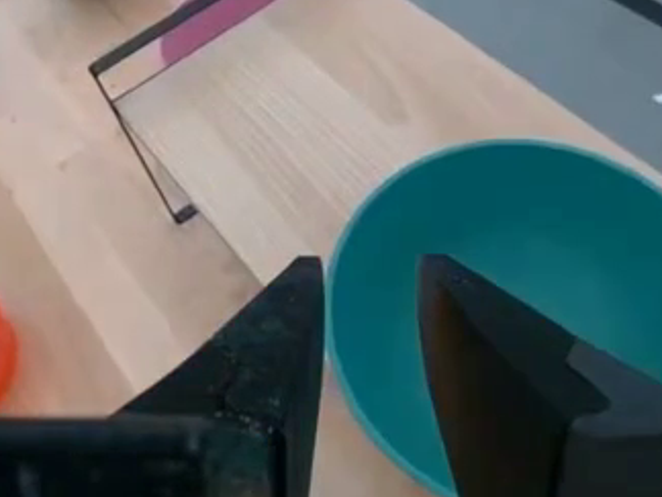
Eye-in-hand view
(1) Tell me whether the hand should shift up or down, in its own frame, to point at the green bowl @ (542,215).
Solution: down
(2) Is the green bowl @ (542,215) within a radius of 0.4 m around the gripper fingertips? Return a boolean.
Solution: true
